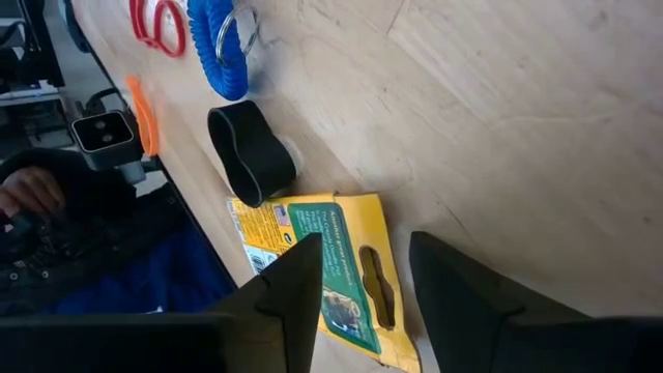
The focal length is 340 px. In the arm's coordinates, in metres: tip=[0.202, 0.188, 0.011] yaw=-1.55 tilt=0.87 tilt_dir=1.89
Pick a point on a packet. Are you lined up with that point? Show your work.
Packet: at (332, 270)
Where the gripper would land if lowered straight down: (374, 238)
Offset right in the image ≈ -0.015 m
Offset up in the image ≈ -0.025 m
Image right, in the arm's axes = (cos(yaw), sin(yaw)) = (cos(-1.55), sin(-1.55)) = (0.021, -1.000)
Image up, in the arm's axes = (-sin(yaw), cos(yaw)) = (1.000, 0.021)
Move = offset right * image right + offset up * image up = -0.015 * (0.021, -1.000) + (-0.025) * (1.000, 0.021) = (-0.025, 0.014) m
Goal = tip + move = (0.202, 0.188) + (-0.025, 0.014) = (0.177, 0.202) m
Length of the move = sqrt((-0.025)^2 + 0.014^2) = 0.029 m
Lined up (within 0.02 m)? 0.029 >= 0.02, so no
